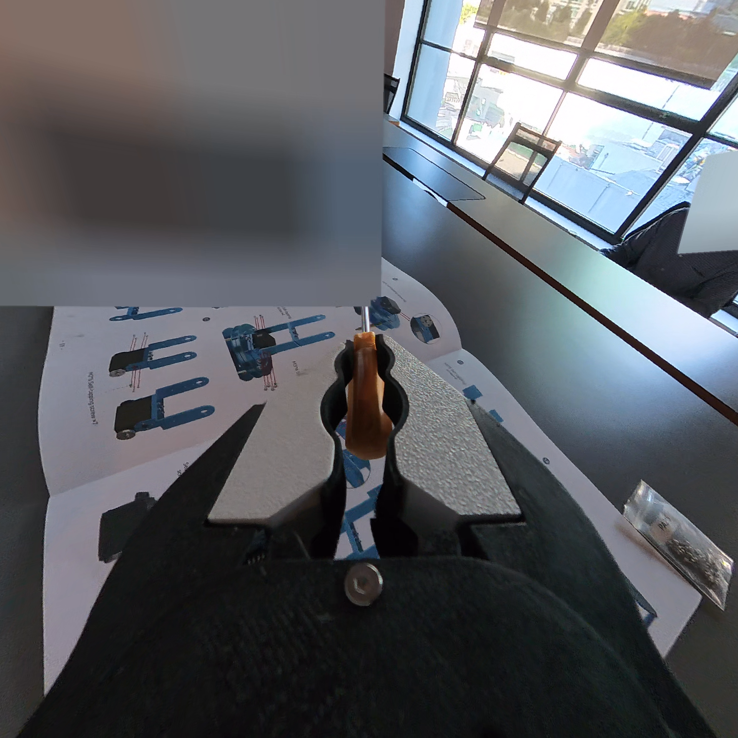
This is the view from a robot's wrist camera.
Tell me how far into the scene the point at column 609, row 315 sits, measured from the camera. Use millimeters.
364
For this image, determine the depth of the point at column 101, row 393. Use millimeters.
182
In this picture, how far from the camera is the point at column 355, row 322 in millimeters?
254
